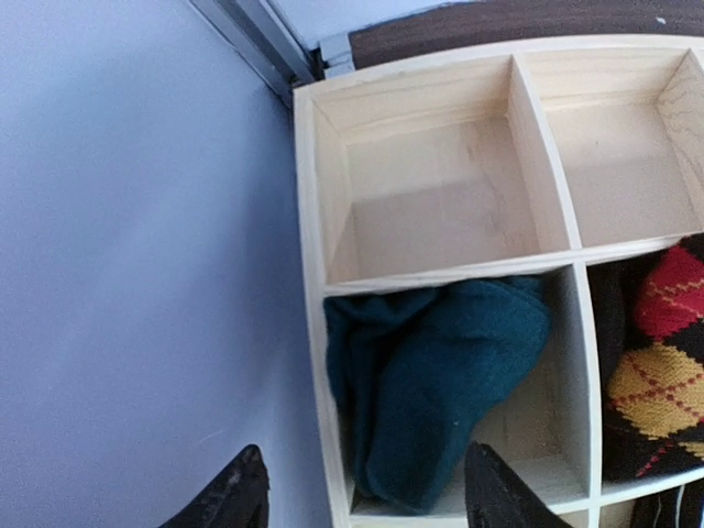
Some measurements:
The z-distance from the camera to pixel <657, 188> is 13.5 cm.
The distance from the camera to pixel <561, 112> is 15.1 cm.
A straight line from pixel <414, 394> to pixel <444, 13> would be 21.3 cm long.
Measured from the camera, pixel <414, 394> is 11.2 cm away.
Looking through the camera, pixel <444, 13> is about 18.4 cm away.
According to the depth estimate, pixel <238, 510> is 6.9 cm from the camera.
